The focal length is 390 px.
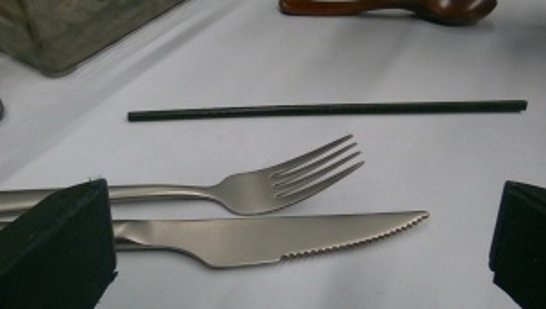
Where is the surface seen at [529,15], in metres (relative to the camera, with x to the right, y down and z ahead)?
(0.231, -0.125, 0.354)

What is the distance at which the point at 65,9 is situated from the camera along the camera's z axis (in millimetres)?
194

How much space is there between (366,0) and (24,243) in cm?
30.2

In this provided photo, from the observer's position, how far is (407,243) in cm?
16.6

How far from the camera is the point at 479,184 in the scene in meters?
0.197

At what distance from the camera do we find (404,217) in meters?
0.171

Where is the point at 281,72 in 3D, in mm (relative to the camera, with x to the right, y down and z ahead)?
(5, -51, 242)

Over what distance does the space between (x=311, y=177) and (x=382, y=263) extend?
1.99 inches

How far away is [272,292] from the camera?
142mm

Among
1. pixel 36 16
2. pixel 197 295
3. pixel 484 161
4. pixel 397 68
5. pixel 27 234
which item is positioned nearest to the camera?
pixel 27 234

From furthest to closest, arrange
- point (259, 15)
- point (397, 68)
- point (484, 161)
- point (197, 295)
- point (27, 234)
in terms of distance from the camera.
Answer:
point (259, 15) → point (397, 68) → point (484, 161) → point (197, 295) → point (27, 234)

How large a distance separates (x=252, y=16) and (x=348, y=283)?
8.16 inches

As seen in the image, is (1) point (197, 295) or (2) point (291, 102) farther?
(2) point (291, 102)

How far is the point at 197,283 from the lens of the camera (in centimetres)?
14.1

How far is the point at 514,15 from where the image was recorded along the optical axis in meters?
0.350

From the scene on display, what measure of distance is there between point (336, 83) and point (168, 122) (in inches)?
4.18

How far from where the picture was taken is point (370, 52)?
27.3cm

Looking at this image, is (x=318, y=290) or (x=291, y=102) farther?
(x=291, y=102)

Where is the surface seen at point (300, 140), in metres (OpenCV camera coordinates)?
(0.014, -0.007, 0.202)

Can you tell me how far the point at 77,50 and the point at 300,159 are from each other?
136 mm

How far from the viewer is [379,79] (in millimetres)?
251

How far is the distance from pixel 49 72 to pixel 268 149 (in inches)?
4.94

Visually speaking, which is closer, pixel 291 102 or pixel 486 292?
pixel 486 292
